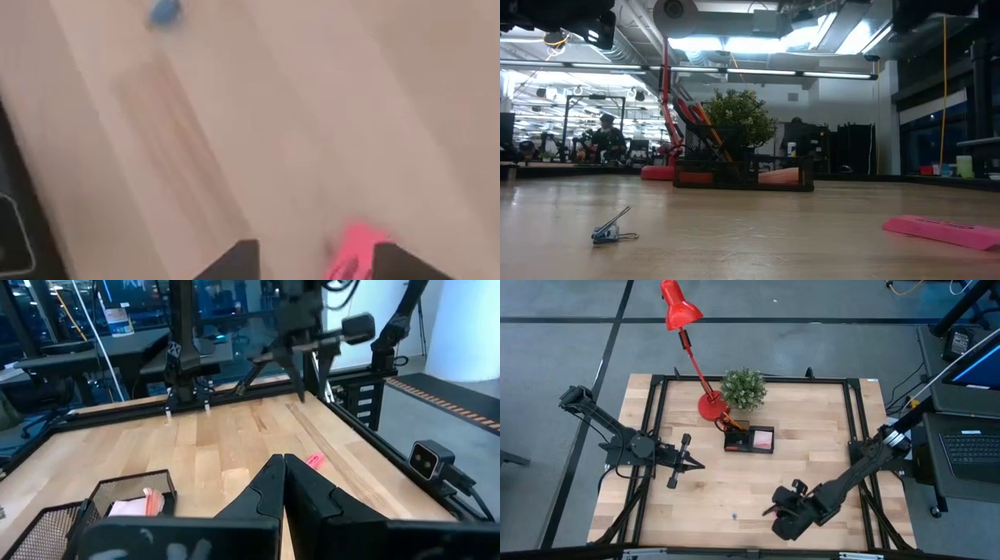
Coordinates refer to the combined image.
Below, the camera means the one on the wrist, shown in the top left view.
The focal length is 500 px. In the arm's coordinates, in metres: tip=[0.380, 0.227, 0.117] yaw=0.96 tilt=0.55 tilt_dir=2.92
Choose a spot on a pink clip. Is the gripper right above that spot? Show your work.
Pink clip: pixel (342, 279)
Where the gripper would land: (354, 256)
Error right in the picture ≈ -0.005 m
Error up in the picture ≈ -0.010 m
Picture right, in the arm's axes = (cos(yaw), sin(yaw)) = (cos(0.96), sin(0.96)) = (0.574, 0.819)
Picture up, in the arm's axes = (-sin(yaw), cos(yaw)) = (-0.819, 0.574)
Move = error right · picture right + error up · picture up = -0.005 · (0.574, 0.819) + (-0.010) · (-0.819, 0.574) = (0.005, -0.010) m
Target = tip + move = (0.380, 0.227) + (0.005, -0.010) = (0.385, 0.217) m
Distance to move = √(0.005² + (-0.010)²) = 0.011 m
Lined up (within 0.02 m)? 0.011 < 0.02, so yes
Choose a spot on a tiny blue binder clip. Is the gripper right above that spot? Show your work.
Tiny blue binder clip: pixel (164, 8)
Where the gripper would land: (354, 256)
Error right in the picture ≈ -0.093 m
Error up in the picture ≈ 0.124 m
Picture right, in the arm's axes = (cos(yaw), sin(yaw)) = (cos(0.96), sin(0.96)) = (0.574, 0.819)
Picture up, in the arm's axes = (-sin(yaw), cos(yaw)) = (-0.819, 0.574)
Move = error right · picture right + error up · picture up = -0.093 · (0.574, 0.819) + 0.124 · (-0.819, 0.574) = (-0.155, -0.005) m
Target = tip + move = (0.380, 0.227) + (-0.155, -0.005) = (0.225, 0.222) m
Distance to move = √((-0.155)² + (-0.005)²) = 0.155 m
Lined up (within 0.02 m)? 0.155 ≥ 0.02, so no
